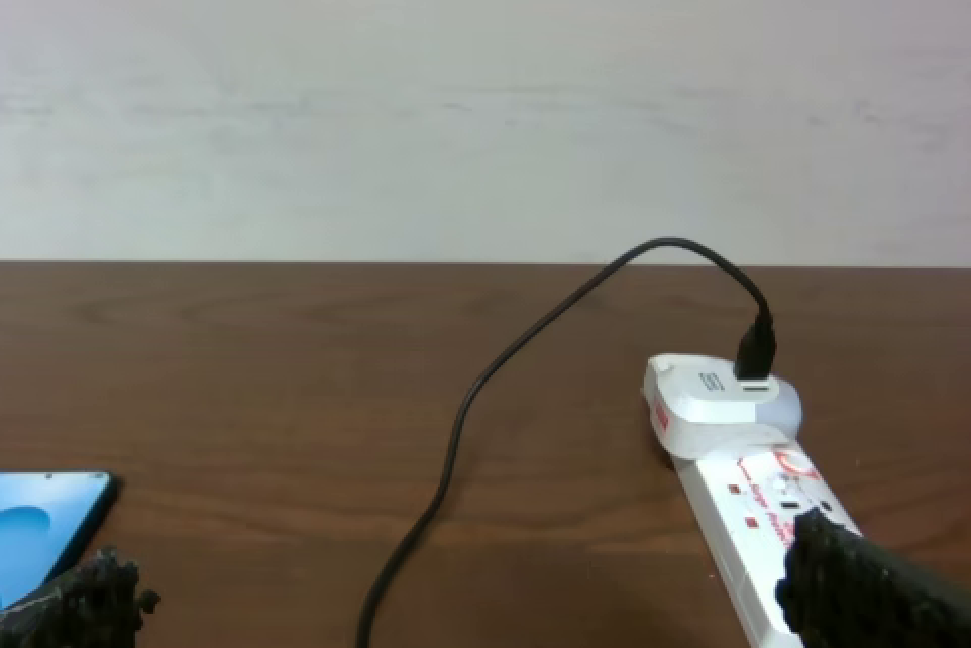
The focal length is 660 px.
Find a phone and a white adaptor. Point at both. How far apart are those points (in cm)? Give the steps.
Phone: at (21, 527), depth ≈ 32.6 cm
White adaptor: at (725, 420), depth ≈ 32.6 cm
Difference in the image plane ≈ 35.7 cm
Depth difference = 32.6 − 32.6 = 0.0 cm
Distance = √(difference in the image plane² + depth difference²) = √(35.7² + 0.0²) = 35.7 cm
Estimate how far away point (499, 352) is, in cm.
48.5
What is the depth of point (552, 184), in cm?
58.0
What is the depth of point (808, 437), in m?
0.394
